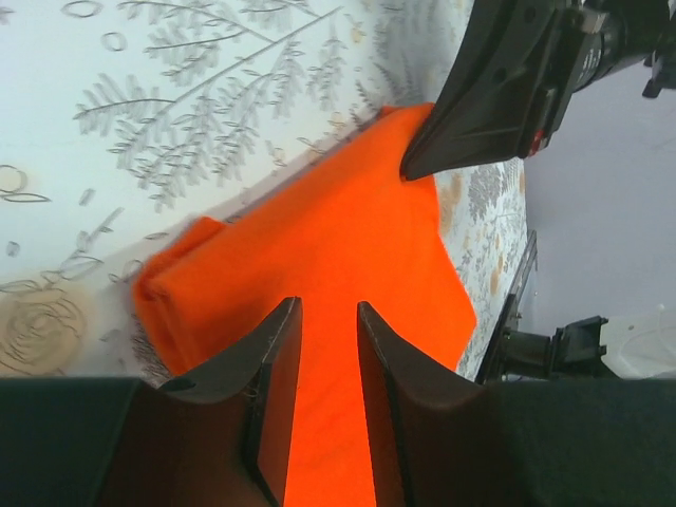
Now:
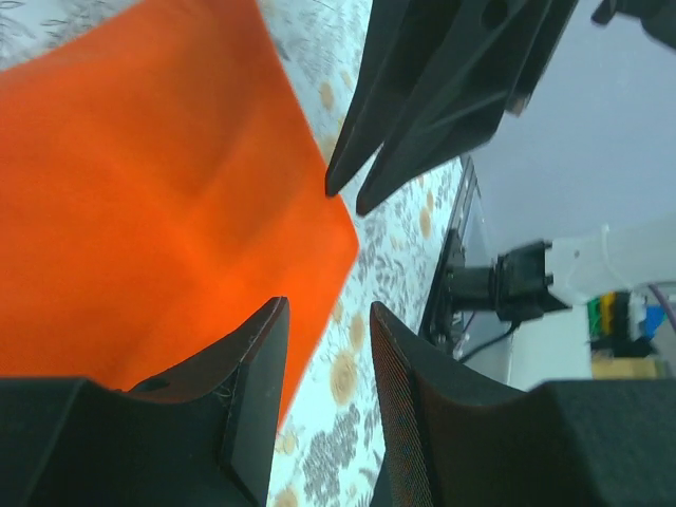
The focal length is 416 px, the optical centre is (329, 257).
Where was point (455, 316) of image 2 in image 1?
[505, 375]
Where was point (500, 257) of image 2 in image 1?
[559, 329]
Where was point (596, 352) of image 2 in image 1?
hidden
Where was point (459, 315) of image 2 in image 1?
[509, 375]
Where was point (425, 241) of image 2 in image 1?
[491, 299]
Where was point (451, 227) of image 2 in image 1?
[511, 292]
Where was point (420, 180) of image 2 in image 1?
[497, 241]
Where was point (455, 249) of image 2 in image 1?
[512, 314]
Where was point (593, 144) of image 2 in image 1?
[659, 241]
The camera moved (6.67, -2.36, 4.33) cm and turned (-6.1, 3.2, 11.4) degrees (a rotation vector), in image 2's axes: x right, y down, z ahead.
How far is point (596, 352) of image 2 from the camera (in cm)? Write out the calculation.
In image 1: hidden, so can't triangulate
Depth ≈ 275.6 cm
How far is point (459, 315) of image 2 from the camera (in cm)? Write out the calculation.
In image 1: (509, 375)
Lens distortion: small
Corrected for the turn = (509, 375) rotated by (6.1, -3.2, -11.4) degrees = (493, 293)
Disparity in x = 493 − 459 = 34 px
Pixels from centre = 493 − 329 = 164 px
Depth = (focal length × move right − pixels from centre × move ahead) / disparity = (416 × 6.67 − 164 × 4.33) / 34 = (2774.72 − 710.12) / 34 = 2064.6 / 34 = 60.7 cm
